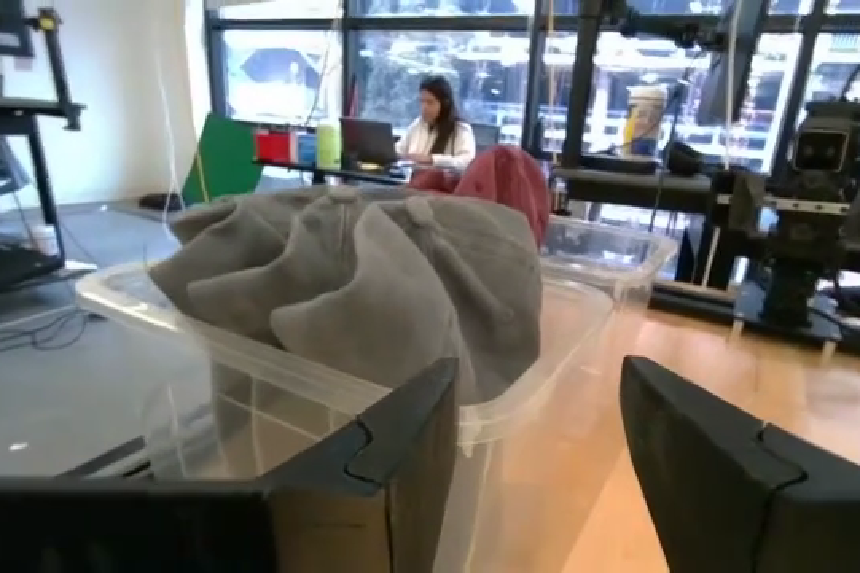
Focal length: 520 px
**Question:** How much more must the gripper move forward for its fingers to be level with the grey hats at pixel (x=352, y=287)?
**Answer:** Approx. 8.1 cm

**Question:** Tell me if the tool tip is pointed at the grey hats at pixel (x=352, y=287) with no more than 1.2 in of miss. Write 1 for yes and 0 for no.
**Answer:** 0

